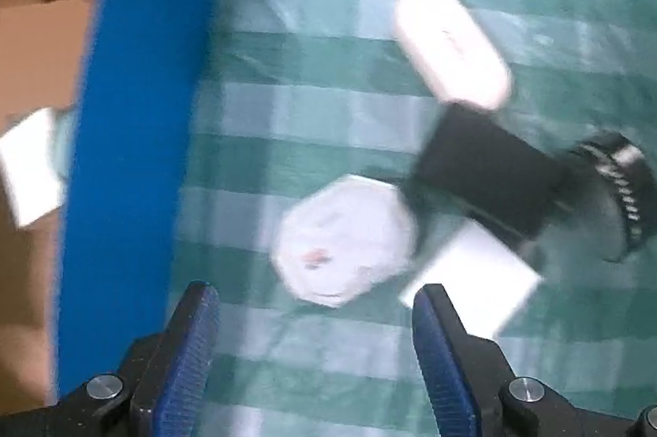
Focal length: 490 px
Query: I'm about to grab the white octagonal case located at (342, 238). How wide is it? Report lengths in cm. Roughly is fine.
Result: about 7 cm
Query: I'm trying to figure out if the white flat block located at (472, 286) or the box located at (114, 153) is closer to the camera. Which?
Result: the box
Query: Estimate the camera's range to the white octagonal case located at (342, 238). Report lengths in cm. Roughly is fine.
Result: about 23 cm
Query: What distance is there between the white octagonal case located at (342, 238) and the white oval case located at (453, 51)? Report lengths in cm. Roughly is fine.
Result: about 10 cm
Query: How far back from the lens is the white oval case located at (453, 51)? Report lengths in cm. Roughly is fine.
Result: about 22 cm
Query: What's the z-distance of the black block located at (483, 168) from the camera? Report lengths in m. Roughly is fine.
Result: about 0.20 m
